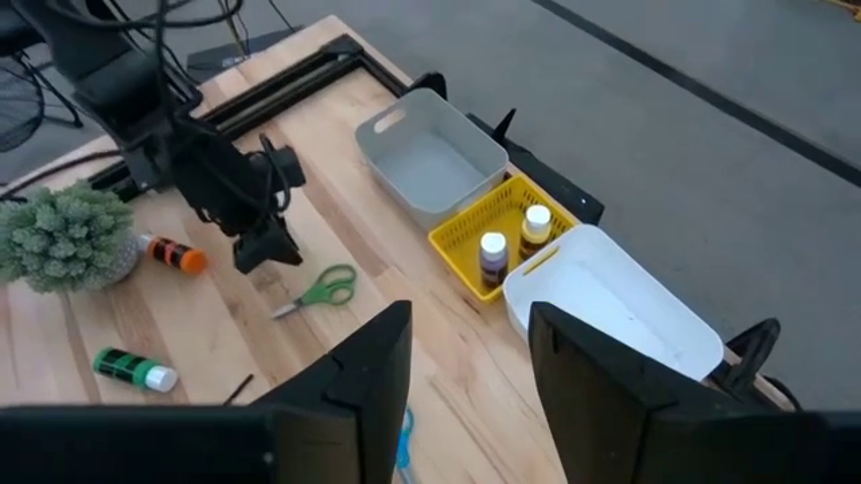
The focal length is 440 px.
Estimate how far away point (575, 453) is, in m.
0.080
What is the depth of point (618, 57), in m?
2.007
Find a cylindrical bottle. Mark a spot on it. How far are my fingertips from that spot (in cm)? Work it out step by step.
Where the fingertips would meet: at (473, 317), depth ≈ 10.9 cm
Cylindrical bottle: at (121, 365), depth ≈ 52.2 cm
Forward = object depth - fingertip depth = 52.2 - 10.9 = 41.3 cm
Right of the fingertips ≈ -38.3 cm
Down from the fingertips ≈ 12.9 cm
Distance = sqrt(forward^2 + right^2 + down^2) = sqrt(41.3^2 + (-38.3)^2 + 12.9^2) = 57.8 cm
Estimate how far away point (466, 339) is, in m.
0.532
